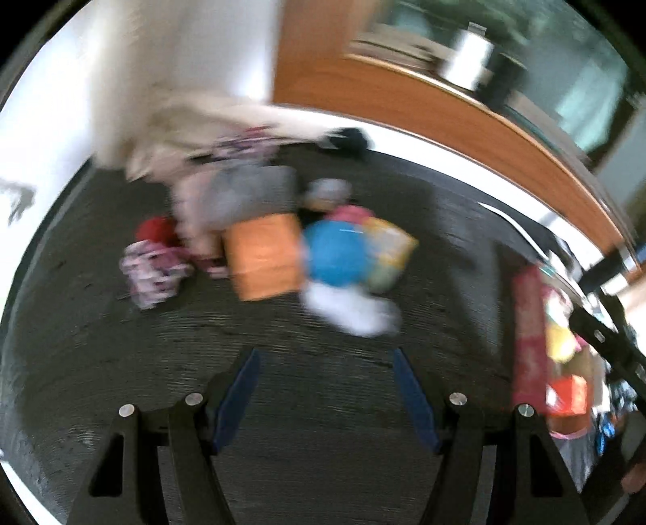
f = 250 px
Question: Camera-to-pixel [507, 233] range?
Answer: Approx. 14.1 inches.

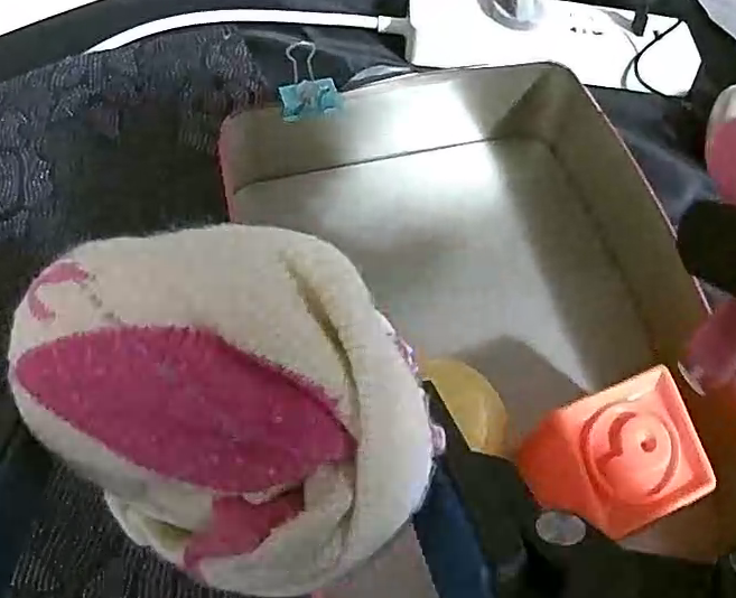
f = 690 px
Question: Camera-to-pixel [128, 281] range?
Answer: Approx. 3.4 inches.

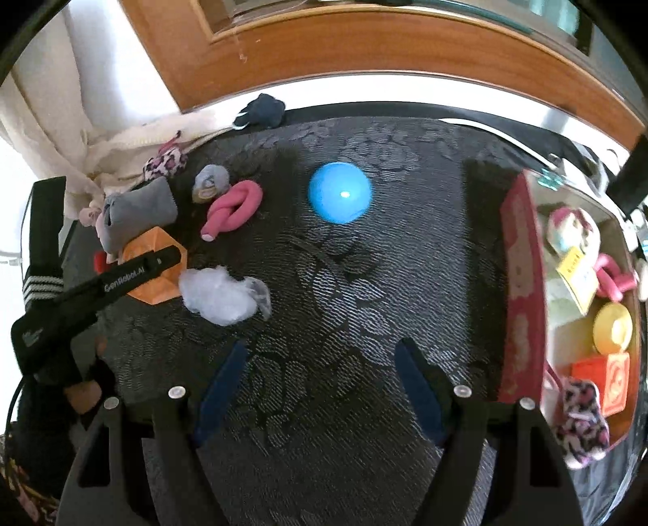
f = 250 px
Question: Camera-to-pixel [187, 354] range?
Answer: Approx. 7.9 inches.

